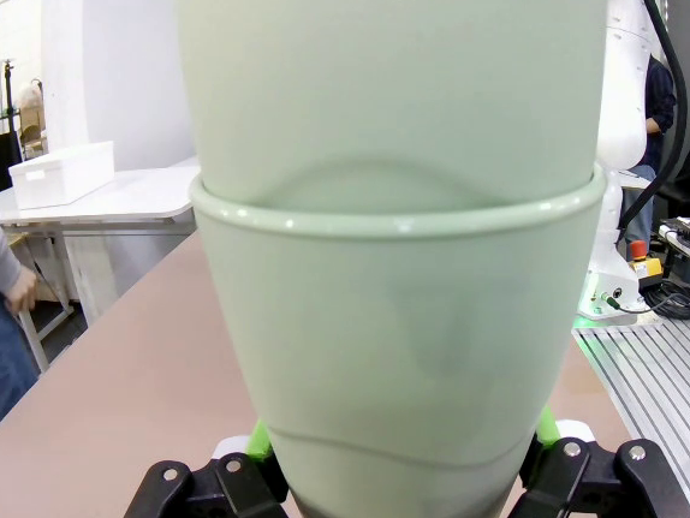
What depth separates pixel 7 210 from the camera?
117.3 centimetres

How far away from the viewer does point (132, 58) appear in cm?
198.7

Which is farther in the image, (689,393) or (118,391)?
(689,393)

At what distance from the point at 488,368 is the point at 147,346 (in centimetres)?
48.3

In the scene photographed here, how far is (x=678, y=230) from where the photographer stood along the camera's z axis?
91.2cm

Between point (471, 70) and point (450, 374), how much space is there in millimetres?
44

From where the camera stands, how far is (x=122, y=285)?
6.796ft

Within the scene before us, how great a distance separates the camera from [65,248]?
7.062 ft

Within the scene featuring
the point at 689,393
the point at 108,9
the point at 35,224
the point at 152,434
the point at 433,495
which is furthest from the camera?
the point at 108,9

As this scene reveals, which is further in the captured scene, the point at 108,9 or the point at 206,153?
the point at 108,9

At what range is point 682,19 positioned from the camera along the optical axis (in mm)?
2520

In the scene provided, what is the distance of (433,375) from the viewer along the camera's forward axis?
0.07 meters

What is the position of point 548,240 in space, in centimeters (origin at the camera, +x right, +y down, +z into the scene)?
(2.8, -0.3, 5.6)

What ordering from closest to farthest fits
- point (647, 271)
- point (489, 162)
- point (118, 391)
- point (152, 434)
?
point (489, 162) → point (152, 434) → point (118, 391) → point (647, 271)

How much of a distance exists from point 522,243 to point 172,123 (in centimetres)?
285.8

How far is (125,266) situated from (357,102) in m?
2.36

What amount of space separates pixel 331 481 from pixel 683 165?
3294mm

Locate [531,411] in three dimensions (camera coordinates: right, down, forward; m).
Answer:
(0.038, 0.031, 0.080)

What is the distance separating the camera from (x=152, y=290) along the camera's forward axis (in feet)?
1.97

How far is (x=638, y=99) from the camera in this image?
0.59 m

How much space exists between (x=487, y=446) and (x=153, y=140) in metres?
2.64

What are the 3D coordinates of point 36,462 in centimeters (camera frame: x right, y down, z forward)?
(-27.4, 17.8, 28.7)

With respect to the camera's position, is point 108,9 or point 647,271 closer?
point 647,271
